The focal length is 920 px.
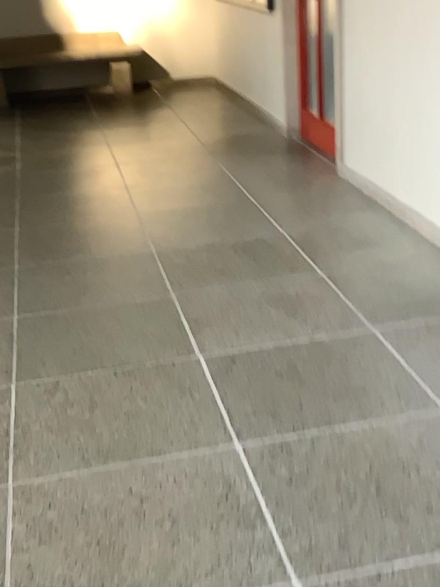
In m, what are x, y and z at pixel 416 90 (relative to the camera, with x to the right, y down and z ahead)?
(0.97, -1.00, 4.53)

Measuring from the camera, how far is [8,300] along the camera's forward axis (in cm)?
415

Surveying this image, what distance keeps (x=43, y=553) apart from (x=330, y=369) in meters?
1.30

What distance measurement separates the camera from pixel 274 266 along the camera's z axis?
4.32 m

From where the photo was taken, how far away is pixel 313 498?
255cm

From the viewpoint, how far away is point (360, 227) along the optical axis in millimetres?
4802

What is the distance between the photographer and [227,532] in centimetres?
243

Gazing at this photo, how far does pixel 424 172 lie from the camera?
4547 mm

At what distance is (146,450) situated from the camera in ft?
9.34

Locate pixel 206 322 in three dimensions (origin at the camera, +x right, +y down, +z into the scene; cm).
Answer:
(-6, 12, 376)

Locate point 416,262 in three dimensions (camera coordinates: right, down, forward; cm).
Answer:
(91, -15, 426)

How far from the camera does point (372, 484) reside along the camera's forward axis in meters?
2.59

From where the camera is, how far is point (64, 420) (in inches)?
120
